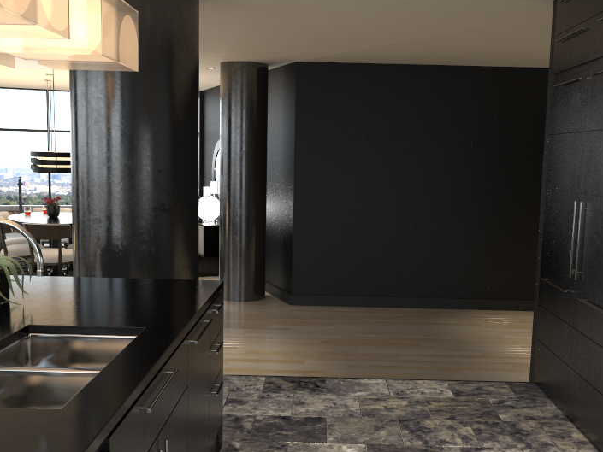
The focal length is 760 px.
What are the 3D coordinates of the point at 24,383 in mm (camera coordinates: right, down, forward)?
(-832, 473, 2270)

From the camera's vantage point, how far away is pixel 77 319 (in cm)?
283

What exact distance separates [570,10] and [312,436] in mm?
2902

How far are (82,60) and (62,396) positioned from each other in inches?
62.0

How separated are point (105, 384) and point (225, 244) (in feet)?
22.3

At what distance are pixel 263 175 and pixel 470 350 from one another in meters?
3.34

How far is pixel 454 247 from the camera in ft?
28.0

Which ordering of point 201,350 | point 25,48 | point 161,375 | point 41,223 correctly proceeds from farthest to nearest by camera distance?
point 41,223 → point 201,350 → point 25,48 → point 161,375

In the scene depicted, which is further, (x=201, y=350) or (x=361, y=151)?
(x=361, y=151)

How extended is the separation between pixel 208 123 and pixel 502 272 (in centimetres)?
571

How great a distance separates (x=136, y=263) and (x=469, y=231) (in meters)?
4.76

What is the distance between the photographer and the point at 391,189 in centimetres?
850

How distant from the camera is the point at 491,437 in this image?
13.1ft

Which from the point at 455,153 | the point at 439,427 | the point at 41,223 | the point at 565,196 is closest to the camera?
the point at 439,427

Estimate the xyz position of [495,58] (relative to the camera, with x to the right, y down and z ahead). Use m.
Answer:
(1.99, -1.71, 7.76)

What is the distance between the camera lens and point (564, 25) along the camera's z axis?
460 centimetres

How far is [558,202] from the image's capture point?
15.0ft

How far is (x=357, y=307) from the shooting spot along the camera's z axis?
8.61 meters

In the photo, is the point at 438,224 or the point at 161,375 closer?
the point at 161,375

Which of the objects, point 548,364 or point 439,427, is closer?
point 439,427

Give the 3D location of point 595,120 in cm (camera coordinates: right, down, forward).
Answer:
(157, -56, 401)

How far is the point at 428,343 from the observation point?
22.7 ft

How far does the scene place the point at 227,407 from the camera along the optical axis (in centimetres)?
439
